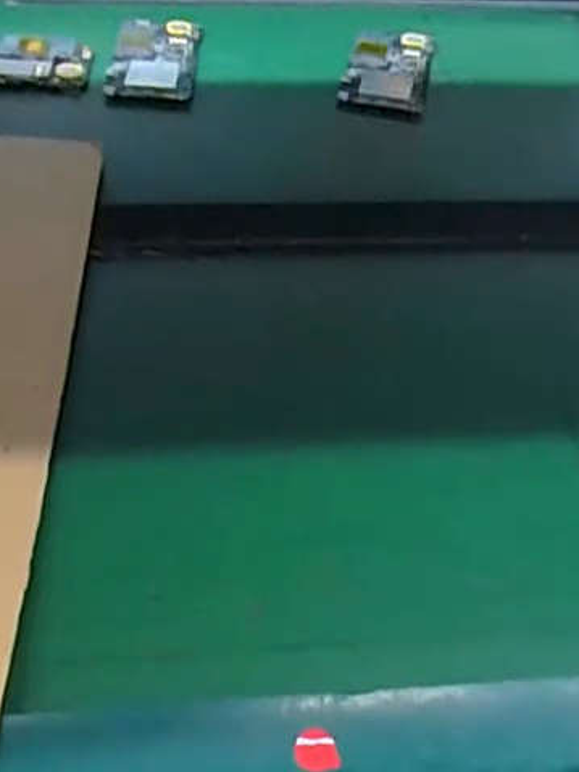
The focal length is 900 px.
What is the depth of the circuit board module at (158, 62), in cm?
70.9
